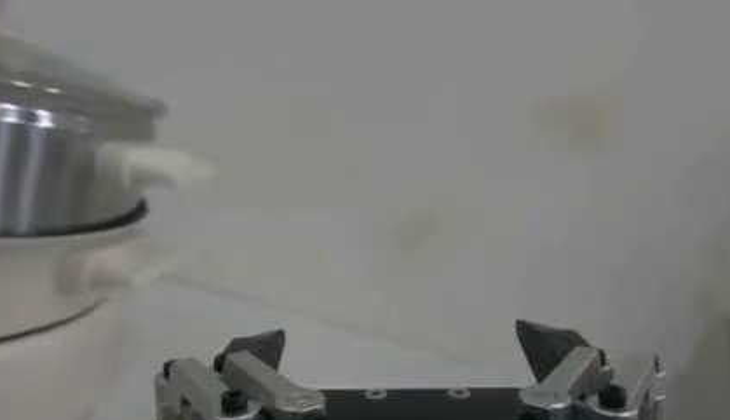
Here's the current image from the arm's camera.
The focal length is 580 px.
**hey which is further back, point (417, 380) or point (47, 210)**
Point (417, 380)

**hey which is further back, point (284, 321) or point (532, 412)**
Point (284, 321)

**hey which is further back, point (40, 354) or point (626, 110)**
Point (626, 110)

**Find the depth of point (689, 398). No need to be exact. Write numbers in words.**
Seventy-three centimetres

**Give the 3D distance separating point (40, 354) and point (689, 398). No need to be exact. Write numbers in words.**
Seventy-four centimetres

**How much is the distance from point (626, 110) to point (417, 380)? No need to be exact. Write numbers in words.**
Forty-one centimetres

